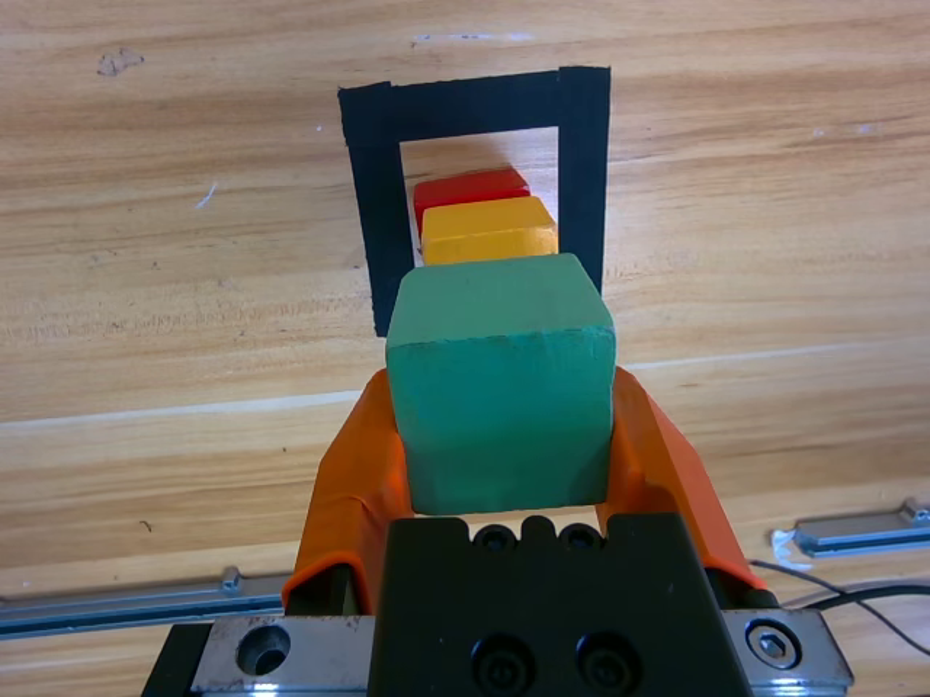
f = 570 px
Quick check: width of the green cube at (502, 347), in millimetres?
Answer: 39
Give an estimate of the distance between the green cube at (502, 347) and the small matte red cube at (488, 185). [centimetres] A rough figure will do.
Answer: 14
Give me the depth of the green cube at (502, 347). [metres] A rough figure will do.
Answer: 0.10
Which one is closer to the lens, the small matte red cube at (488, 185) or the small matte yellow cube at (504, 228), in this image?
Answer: small matte yellow cube
